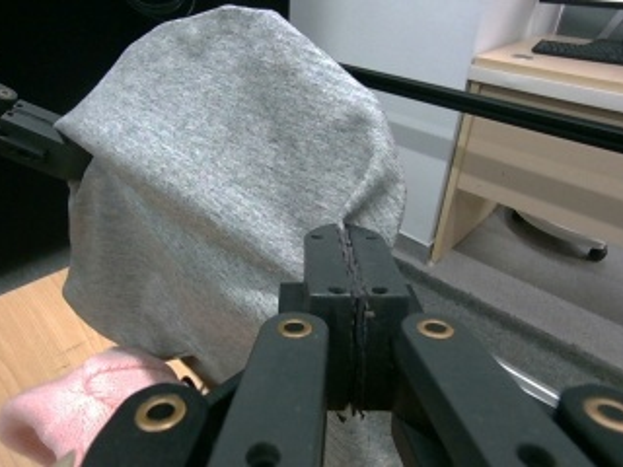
Estimate how far from the lens pixel (366, 45) is. (in cm) Just the number. 138.2
Report the point-to-point distance between pixel (53, 129) and pixel (318, 139). (in cm) Just the number. 13.9
farther from camera: pixel (581, 195) than pixel (185, 49)? Yes or no? yes
Report the depth value at pixel (28, 296). (in cm) Just the number. 52.8
What is the depth value of pixel (53, 129) (cm)? Just the number. 20.5
From where this photo was taken, how far away is pixel (318, 139) (cm)? Just the number. 15.7
distance from pixel (366, 45) to pixel (185, 49) (cm)? Just the number. 132.7
Work out how far pixel (505, 32) is from the camera's viewpoint. (in cm) Just the number. 127.8
